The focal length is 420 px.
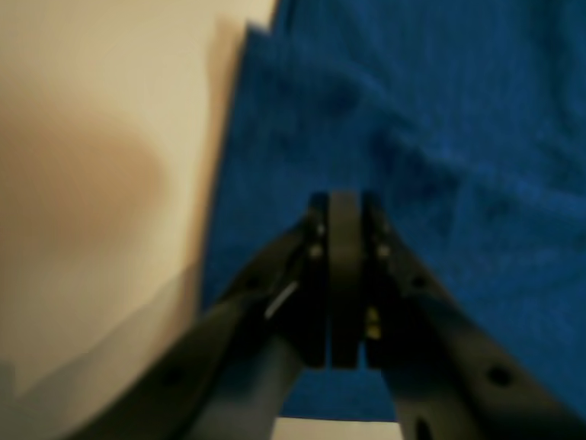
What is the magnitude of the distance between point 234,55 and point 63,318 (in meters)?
0.111

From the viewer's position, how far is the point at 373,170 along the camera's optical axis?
168 mm

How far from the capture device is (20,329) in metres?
0.147

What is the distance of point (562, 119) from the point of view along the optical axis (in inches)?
7.45

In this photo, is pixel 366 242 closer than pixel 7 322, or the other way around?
pixel 366 242

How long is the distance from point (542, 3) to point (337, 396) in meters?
0.201

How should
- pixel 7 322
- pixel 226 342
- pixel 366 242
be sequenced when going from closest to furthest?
pixel 226 342
pixel 366 242
pixel 7 322

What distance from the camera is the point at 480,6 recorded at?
0.180 m

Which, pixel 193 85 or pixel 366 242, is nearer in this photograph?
pixel 366 242

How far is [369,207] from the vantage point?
109mm

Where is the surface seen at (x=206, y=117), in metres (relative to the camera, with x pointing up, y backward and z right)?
(0.037, -0.158, -0.031)

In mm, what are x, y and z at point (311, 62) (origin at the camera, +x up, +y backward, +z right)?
(61, -165, 8)

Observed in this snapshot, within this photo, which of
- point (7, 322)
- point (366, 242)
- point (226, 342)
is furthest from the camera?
point (7, 322)

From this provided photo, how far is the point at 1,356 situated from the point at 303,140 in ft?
0.417

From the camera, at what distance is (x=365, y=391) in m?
0.161

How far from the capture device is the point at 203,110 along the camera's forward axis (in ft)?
0.519

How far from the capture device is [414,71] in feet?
0.569

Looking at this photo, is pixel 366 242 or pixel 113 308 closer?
pixel 366 242

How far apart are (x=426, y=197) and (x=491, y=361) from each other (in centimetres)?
11.7

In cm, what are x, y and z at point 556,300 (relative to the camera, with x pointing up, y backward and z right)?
(-3.8, -18.1, 12.5)

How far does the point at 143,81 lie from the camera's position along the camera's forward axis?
6.11 inches

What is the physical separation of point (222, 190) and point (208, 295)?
0.039 m

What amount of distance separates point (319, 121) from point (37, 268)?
112 millimetres
